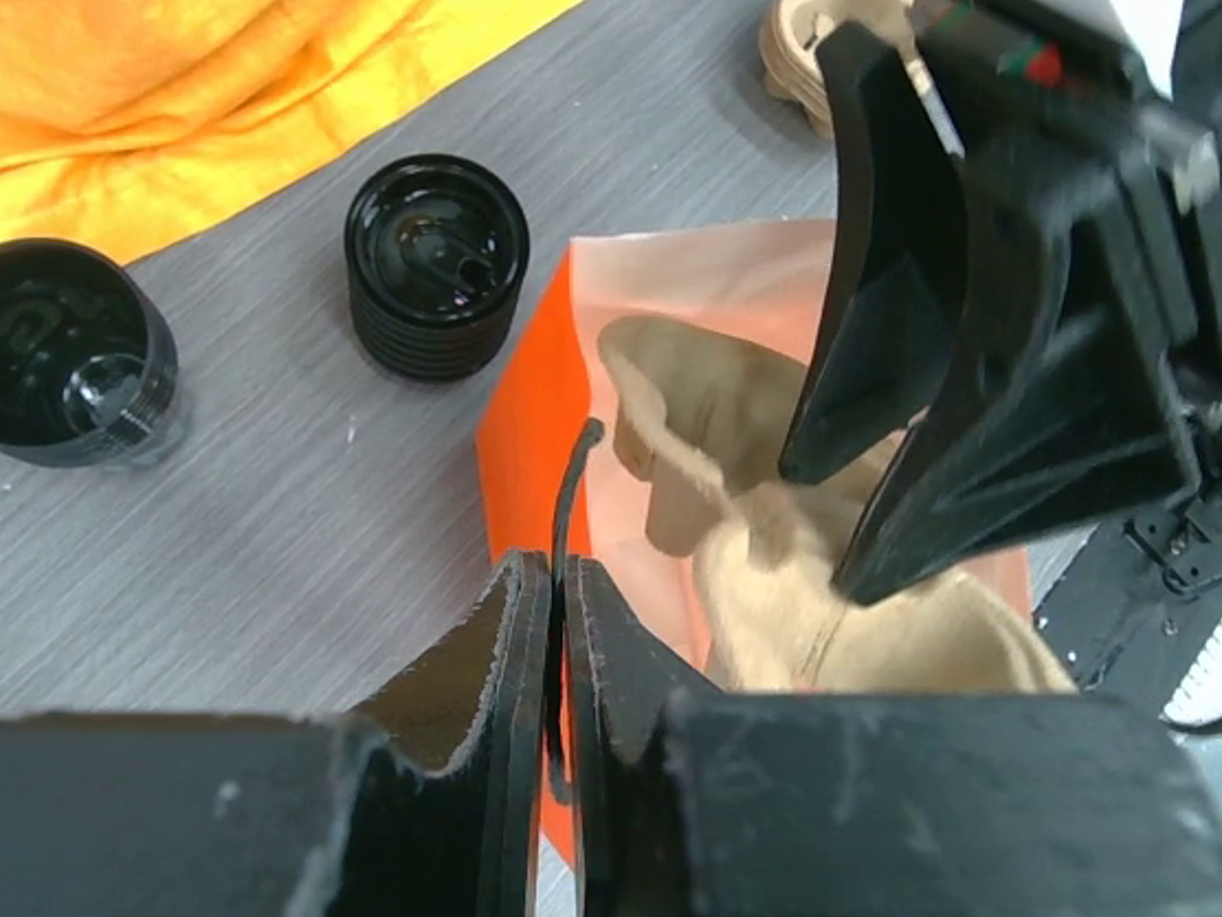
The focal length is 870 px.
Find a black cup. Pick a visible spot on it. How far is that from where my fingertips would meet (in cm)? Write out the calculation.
Where the fingertips would meet: at (551, 568), depth ~ 14.9 cm
Black cup: at (45, 352), depth ~ 40.3 cm
Forward = object depth - fingertip depth = 40.3 - 14.9 = 25.4 cm
Right of the fingertips ~ -24.5 cm
Down from the fingertips ~ -7.0 cm
Straight-line distance = sqrt(forward**2 + right**2 + down**2) = sqrt(25.4**2 + (-24.5)**2 + (-7.0)**2) = 36.0 cm
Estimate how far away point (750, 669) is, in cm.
22.2
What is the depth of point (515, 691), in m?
0.089
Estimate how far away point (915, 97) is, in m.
0.178
